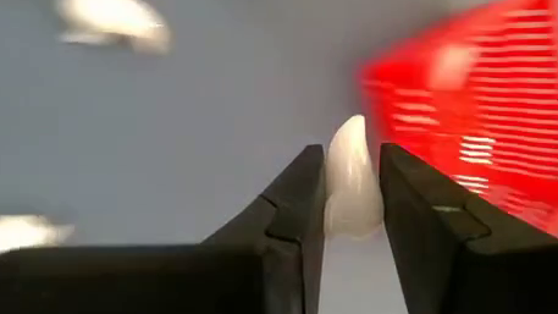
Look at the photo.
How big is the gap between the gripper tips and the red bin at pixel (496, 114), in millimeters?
191 millimeters.
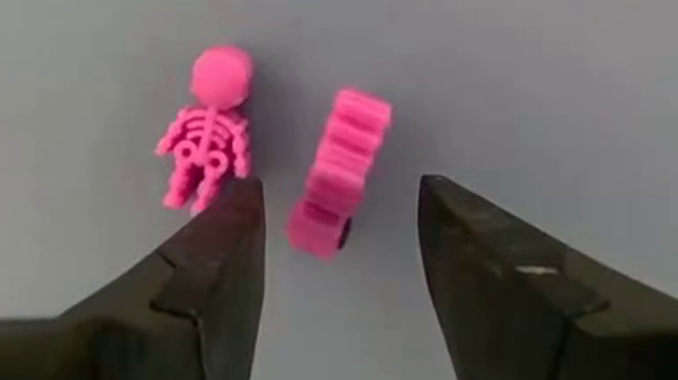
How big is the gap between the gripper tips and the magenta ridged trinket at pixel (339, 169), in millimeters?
9 millimeters.
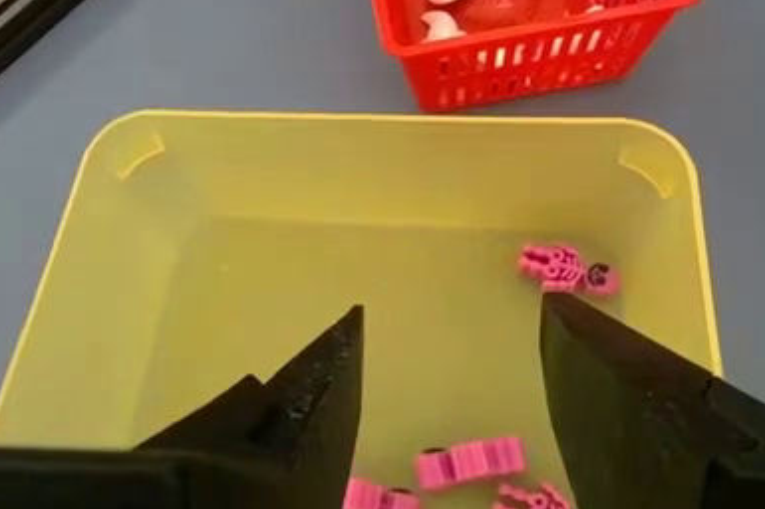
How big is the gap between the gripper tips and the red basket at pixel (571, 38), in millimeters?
159 millimeters.
